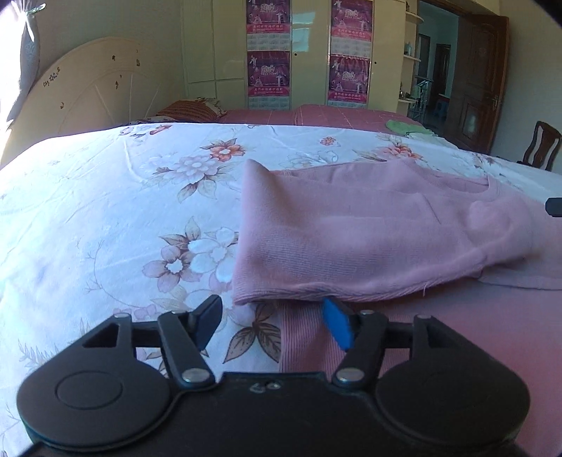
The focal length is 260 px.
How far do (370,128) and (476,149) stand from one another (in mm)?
2112

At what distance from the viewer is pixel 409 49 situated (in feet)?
6.60

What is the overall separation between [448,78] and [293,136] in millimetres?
5686

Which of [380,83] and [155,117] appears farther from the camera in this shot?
[380,83]

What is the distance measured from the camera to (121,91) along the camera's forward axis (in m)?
1.11

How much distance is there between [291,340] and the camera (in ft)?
0.49

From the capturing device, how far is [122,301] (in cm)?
17.2

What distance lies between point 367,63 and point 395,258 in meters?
2.57

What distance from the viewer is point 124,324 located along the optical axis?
0.268 feet

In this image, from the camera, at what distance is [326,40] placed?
1.84m

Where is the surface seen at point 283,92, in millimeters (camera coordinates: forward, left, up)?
(2185, -86, 1359)

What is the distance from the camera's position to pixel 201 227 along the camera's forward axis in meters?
0.24

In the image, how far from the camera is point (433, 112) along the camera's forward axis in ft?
12.94

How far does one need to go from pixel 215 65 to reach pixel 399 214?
2.46 metres

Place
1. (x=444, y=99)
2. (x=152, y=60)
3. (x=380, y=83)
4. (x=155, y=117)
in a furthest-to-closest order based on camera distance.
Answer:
(x=444, y=99) → (x=380, y=83) → (x=152, y=60) → (x=155, y=117)

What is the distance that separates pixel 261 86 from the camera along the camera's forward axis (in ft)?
7.06

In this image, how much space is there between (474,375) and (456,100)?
12.676 feet

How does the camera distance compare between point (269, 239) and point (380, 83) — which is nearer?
point (269, 239)

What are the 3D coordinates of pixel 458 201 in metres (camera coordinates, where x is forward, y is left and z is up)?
(0.262, -0.227, 0.045)

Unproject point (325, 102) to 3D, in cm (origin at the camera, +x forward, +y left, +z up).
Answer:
(223.1, -48.3, 129.5)

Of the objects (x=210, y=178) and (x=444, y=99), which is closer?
(x=210, y=178)

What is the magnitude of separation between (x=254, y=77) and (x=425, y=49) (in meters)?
4.73

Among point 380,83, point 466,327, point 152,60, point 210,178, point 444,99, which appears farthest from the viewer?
point 444,99
